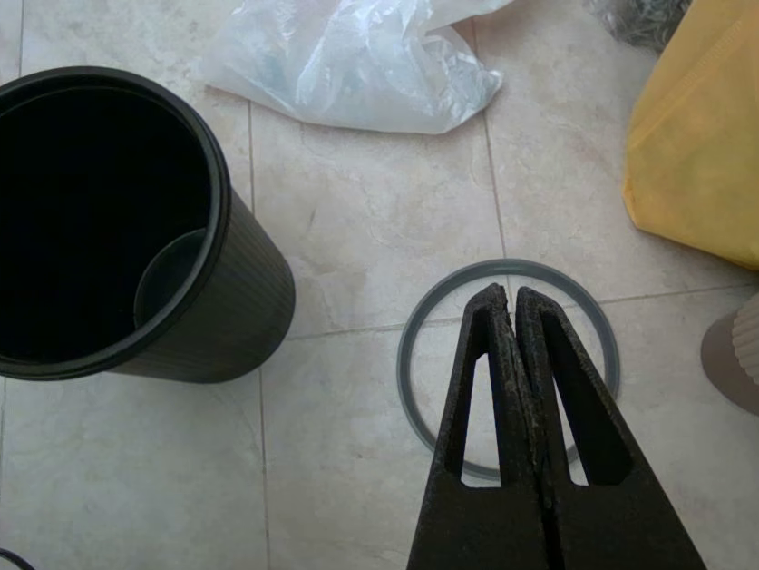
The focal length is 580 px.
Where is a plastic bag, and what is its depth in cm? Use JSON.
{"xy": [362, 64], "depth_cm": 66.5}
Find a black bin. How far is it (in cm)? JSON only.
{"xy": [92, 261], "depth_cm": 62.9}
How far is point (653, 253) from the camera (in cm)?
70.6
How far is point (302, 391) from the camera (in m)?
0.678
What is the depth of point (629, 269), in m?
0.703
